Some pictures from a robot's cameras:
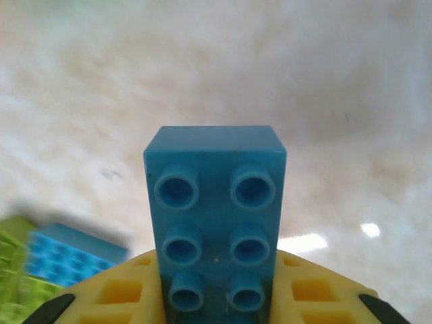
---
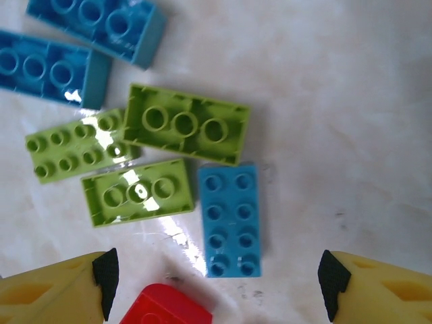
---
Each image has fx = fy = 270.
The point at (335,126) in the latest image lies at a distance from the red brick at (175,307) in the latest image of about 14.1 cm.
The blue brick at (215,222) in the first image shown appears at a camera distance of 6.9 cm.
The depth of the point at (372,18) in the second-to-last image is 13.7 cm.
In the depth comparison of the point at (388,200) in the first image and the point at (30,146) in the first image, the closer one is the point at (388,200) in the first image.
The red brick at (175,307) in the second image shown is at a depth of 15.7 cm.
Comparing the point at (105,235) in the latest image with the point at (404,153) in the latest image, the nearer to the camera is the point at (404,153) in the latest image.
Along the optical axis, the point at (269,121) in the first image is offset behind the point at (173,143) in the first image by 9.0 cm.
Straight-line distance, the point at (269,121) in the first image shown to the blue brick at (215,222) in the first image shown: 10.1 cm.
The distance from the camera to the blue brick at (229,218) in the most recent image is 14.7 cm.
